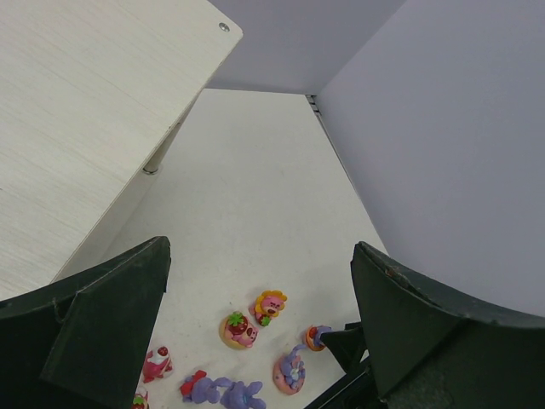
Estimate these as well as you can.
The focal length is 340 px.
What is the distance between the camera and the spot at [53, 102]? Roughly is fine. Tell me briefly.
Around 21cm.

What is the distance between the camera and the spot at [404, 214]? Roughly is fine. Tell me briefly.
Around 91cm.

What is the distance between the camera and the spot at [521, 13]? Roughly is fine. Tell me briefly.
Around 66cm.

What is the distance between the camera and the spot at [315, 205]? Roughly is fine. Tell me briefly.
Around 83cm.

What is the distance between the camera and the spot at [542, 121]? Roughly is fine. Tell me briefly.
Around 66cm.

